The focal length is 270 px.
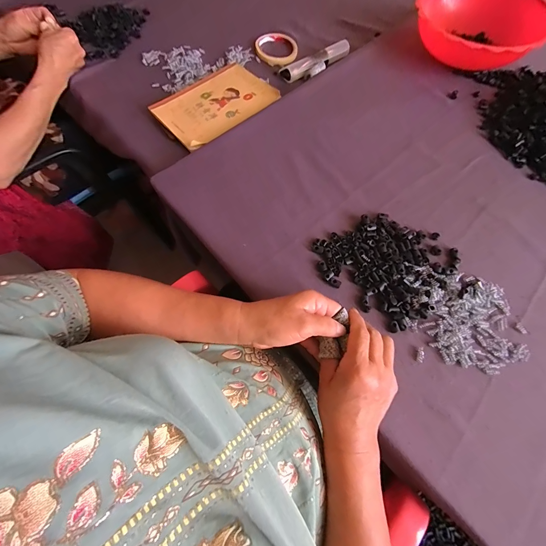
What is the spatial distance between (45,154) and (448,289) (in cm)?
72.3

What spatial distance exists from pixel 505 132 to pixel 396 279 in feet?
1.187

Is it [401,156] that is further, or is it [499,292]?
[401,156]

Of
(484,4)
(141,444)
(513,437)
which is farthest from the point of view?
(484,4)

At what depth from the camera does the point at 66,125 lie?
0.617m

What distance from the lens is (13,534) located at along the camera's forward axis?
0.412ft

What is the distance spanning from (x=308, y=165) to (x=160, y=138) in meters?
0.316

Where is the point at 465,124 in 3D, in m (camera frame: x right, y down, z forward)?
(0.354, -0.275, 0.505)

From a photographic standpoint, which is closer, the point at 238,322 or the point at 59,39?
the point at 238,322

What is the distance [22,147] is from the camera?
1.553ft

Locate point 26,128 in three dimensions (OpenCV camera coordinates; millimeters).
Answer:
(-427, -251, 475)

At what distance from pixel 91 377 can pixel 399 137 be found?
1.836 ft

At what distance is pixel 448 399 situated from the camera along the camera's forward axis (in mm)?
330

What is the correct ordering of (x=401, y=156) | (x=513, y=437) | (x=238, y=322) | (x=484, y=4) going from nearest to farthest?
(x=238, y=322) < (x=513, y=437) < (x=401, y=156) < (x=484, y=4)

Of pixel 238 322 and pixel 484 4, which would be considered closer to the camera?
pixel 238 322

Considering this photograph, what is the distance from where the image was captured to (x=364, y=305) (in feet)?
1.189

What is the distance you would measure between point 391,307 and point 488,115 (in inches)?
17.40

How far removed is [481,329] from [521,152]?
333 millimetres

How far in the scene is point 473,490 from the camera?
297 mm

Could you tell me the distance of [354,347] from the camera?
28.2 centimetres

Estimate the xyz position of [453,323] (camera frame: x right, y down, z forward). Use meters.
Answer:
(0.235, 0.066, 0.357)

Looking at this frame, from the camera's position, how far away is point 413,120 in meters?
0.508

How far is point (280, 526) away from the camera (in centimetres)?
19.0
